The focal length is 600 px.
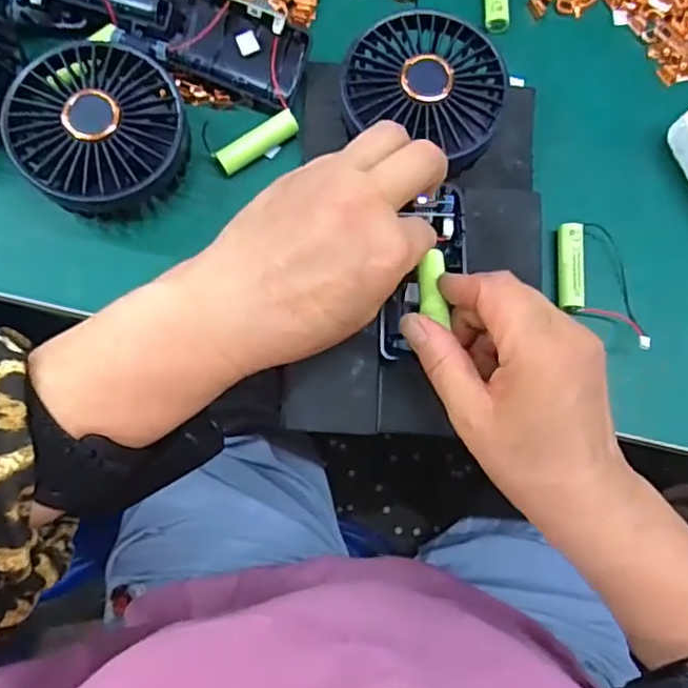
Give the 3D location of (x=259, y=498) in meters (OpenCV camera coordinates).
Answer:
(-0.070, 0.128, 0.504)

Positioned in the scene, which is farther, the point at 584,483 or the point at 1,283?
the point at 1,283

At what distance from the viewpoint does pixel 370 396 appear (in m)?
0.306

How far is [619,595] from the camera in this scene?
0.827 ft

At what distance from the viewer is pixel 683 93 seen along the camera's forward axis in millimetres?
378

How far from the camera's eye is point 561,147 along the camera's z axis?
1.208ft

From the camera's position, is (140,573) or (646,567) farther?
(140,573)

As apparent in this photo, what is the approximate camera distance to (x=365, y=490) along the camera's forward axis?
1.027 m

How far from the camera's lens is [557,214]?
1.170ft

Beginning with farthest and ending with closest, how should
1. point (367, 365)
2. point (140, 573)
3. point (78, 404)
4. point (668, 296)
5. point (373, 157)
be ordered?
point (140, 573) → point (668, 296) → point (367, 365) → point (373, 157) → point (78, 404)

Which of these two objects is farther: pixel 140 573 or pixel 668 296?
pixel 140 573

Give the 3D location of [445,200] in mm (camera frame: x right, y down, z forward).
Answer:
(53, -75, 316)

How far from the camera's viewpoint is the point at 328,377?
30.3cm

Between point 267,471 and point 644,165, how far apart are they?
367 millimetres

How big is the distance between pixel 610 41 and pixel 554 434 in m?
0.284

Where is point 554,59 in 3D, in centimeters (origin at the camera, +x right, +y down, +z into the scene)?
(13.4, -18.0, 37.8)

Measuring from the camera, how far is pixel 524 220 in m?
0.326

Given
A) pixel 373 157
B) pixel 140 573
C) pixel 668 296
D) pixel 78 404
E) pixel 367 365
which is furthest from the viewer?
pixel 140 573

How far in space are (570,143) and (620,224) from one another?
2.35 inches

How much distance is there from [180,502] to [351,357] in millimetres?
256

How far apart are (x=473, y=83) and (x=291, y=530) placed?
0.368 m

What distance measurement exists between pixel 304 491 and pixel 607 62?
1.329ft

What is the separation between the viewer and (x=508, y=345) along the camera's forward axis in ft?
0.795
